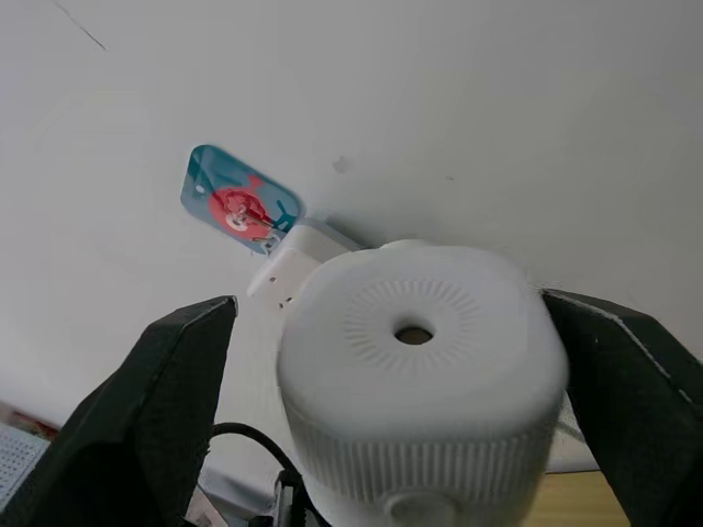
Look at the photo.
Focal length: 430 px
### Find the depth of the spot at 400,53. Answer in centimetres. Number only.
19.5

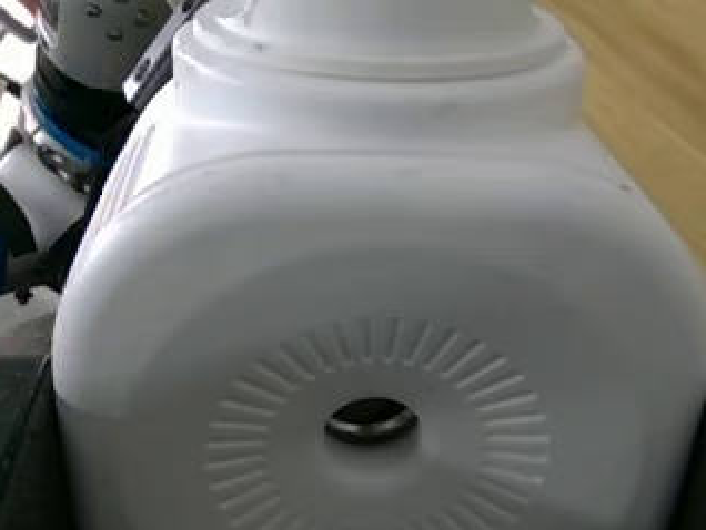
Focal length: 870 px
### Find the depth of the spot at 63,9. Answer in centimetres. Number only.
25.1

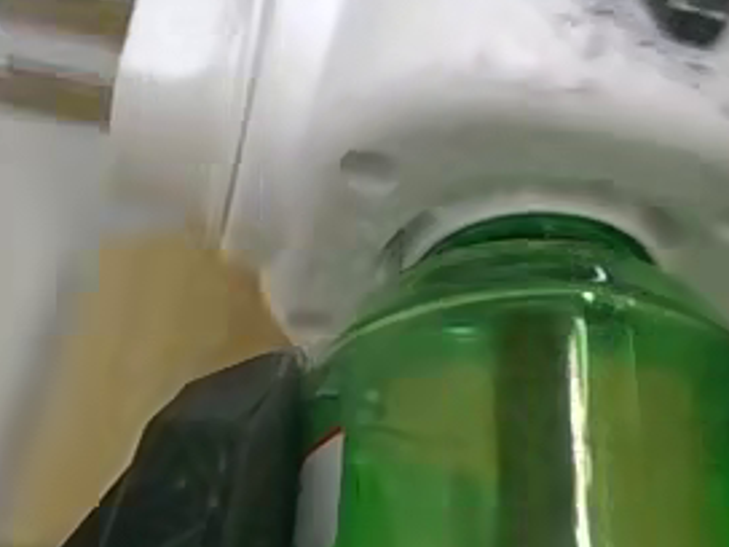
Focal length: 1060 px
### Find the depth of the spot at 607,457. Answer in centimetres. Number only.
7.2

